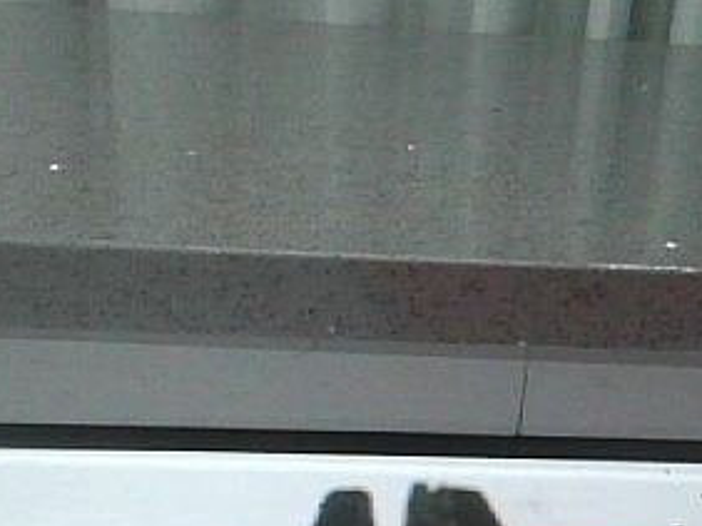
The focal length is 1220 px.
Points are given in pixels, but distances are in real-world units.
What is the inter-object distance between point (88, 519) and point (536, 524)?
183 mm

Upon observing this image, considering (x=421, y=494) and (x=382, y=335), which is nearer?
(x=421, y=494)

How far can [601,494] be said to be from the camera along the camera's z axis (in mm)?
529

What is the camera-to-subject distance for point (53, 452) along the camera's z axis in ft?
1.785

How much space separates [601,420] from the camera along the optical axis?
0.562 metres

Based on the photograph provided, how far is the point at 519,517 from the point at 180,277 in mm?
175

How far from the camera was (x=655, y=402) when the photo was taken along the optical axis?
0.558 metres

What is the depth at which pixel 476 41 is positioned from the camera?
107.5 centimetres

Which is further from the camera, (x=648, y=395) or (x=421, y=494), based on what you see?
(x=648, y=395)

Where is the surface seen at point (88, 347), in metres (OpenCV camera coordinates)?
(-0.114, 0.037, 0.539)

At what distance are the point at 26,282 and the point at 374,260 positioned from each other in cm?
14.7

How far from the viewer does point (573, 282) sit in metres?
0.524

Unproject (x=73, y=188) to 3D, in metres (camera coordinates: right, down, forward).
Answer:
(-0.132, -0.035, 0.591)

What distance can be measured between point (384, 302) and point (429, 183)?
4.76 inches

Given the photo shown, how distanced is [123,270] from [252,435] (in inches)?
4.01

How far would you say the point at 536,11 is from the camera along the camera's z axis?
111.2 cm

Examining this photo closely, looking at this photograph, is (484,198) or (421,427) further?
(484,198)

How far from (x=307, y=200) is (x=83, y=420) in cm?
14.6

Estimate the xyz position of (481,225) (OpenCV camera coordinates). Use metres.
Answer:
(0.061, -0.017, 0.566)

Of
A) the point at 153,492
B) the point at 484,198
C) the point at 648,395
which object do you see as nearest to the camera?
the point at 153,492

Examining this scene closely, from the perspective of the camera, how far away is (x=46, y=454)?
54.1 centimetres

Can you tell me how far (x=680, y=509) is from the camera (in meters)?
0.521

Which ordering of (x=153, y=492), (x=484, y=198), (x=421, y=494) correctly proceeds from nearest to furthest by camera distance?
1. (x=421, y=494)
2. (x=153, y=492)
3. (x=484, y=198)
